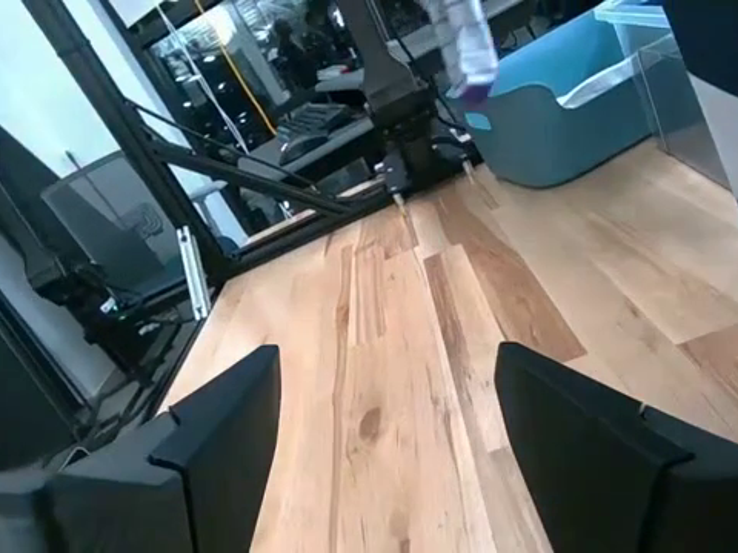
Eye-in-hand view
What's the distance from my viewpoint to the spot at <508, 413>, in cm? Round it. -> 10 cm
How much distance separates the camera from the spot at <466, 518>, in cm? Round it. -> 26 cm
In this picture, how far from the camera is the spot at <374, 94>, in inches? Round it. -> 27 in
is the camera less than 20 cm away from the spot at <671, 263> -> no
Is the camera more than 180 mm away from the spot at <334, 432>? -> yes
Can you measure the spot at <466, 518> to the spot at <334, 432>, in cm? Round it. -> 13 cm
